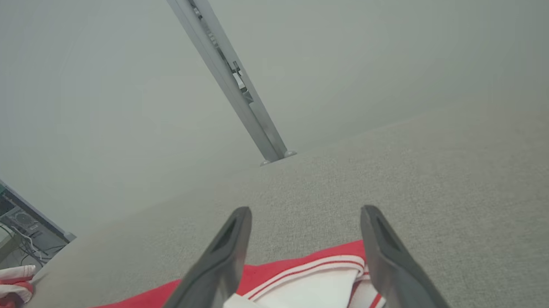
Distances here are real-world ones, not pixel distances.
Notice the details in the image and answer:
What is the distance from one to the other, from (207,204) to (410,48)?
20.79 inches

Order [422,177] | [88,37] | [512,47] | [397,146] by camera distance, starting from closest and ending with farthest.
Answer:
[422,177]
[397,146]
[512,47]
[88,37]

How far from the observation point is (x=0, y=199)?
1507mm

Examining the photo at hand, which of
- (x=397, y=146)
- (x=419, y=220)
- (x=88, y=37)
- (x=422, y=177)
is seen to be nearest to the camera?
(x=419, y=220)

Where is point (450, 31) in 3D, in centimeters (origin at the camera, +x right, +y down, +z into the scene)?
(36.7, -25.9, 54.8)

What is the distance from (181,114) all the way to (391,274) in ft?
2.56

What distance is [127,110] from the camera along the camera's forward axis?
2.648ft

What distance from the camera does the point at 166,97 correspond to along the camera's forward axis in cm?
76.4

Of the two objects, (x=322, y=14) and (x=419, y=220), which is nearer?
(x=419, y=220)

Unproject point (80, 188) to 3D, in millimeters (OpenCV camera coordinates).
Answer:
(-695, 127, 1033)

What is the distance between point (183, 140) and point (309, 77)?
1.359 feet

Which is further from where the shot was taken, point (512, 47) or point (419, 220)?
point (512, 47)

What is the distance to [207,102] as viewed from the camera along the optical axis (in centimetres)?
75.0

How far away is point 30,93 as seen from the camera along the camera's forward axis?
83.3cm

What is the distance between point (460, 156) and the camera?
26.7cm

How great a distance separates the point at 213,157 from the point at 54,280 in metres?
0.46

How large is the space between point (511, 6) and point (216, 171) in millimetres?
828

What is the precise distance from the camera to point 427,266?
0.615 feet

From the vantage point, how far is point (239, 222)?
97 mm

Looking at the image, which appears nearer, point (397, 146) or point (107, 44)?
point (397, 146)

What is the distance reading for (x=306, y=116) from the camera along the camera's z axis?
72.7 centimetres

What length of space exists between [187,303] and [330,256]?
0.542ft

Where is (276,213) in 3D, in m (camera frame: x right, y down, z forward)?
(0.002, 0.073, 0.331)
